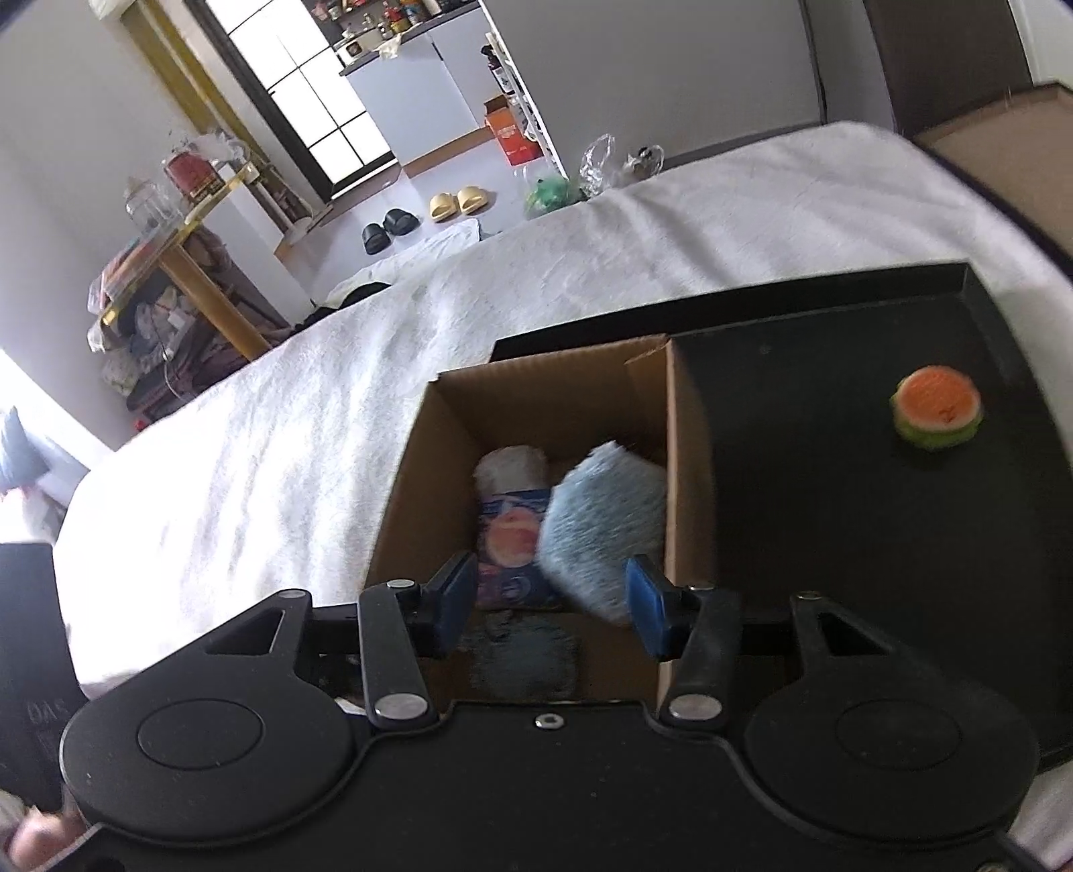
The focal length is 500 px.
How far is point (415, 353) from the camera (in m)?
0.498
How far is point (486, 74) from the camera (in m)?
1.839
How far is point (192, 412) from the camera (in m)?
0.684
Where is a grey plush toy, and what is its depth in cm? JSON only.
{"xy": [605, 516], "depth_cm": 19.8}
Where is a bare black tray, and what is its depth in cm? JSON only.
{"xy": [951, 549], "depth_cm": 19.8}
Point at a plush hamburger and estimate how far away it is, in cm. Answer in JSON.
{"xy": [937, 404], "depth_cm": 21.8}
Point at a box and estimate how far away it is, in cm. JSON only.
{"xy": [520, 149], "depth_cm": 170.3}
